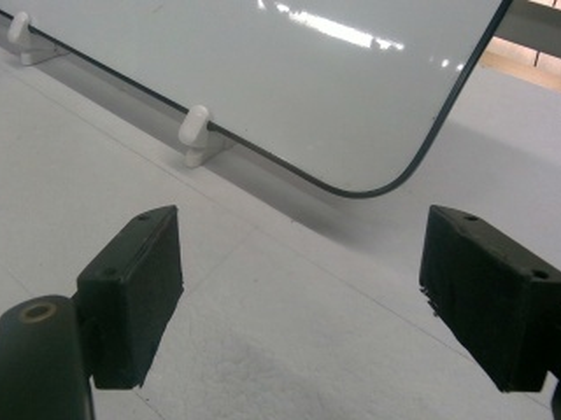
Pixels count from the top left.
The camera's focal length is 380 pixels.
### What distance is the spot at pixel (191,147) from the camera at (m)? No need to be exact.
Maybe 0.21 m.

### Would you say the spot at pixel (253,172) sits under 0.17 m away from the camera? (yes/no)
No.

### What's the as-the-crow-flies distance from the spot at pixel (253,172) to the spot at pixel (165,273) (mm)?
Somewhere around 145 mm.

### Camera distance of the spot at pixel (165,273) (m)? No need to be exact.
The camera is 0.09 m from the spot at pixel (165,273).

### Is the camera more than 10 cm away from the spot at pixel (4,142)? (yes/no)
Yes.

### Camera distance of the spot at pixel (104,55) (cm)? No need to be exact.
Somewhere near 24 cm.

